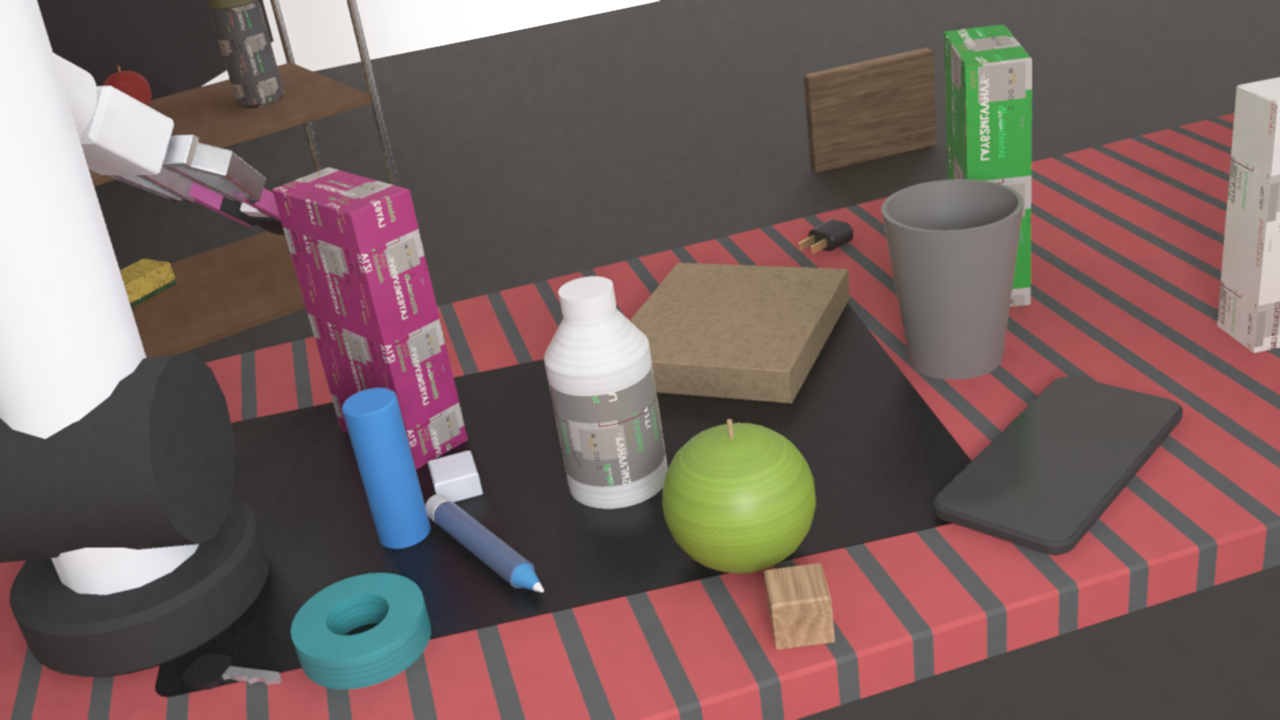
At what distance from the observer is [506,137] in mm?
3876

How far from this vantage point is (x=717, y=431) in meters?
0.66

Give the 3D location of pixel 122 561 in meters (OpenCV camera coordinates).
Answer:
(-0.266, 0.103, 0.659)

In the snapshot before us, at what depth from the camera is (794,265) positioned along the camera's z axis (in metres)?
0.99

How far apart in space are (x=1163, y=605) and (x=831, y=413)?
1.10m

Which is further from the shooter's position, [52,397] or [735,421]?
[735,421]

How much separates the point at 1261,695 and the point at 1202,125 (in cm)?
75.9

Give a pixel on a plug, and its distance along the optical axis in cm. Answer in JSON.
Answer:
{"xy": [828, 236], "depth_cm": 99.9}

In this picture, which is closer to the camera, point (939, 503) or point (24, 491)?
point (24, 491)

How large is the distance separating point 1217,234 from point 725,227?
2.10m

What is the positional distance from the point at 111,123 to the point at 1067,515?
0.61m

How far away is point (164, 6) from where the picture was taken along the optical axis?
477.3 cm

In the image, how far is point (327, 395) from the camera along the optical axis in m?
0.91

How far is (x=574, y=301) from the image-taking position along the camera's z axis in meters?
0.69

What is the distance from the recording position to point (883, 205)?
798 mm

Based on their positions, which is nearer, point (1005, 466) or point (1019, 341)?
point (1005, 466)

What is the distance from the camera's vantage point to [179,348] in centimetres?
164.7

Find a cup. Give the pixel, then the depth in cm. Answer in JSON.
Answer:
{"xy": [954, 272], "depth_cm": 76.4}

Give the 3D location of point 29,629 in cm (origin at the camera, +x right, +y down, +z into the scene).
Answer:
(-31.3, 13.8, 65.7)
